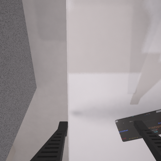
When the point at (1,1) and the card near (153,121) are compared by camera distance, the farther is the point at (1,1).
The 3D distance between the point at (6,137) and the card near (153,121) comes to 64.3 cm.
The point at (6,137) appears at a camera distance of 63.0 cm.
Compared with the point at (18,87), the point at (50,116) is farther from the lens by 51.9 cm.
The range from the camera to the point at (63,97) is 111.8 cm.
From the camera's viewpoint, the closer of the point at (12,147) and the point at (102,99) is the point at (102,99).
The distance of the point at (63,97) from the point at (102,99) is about 96.7 cm.
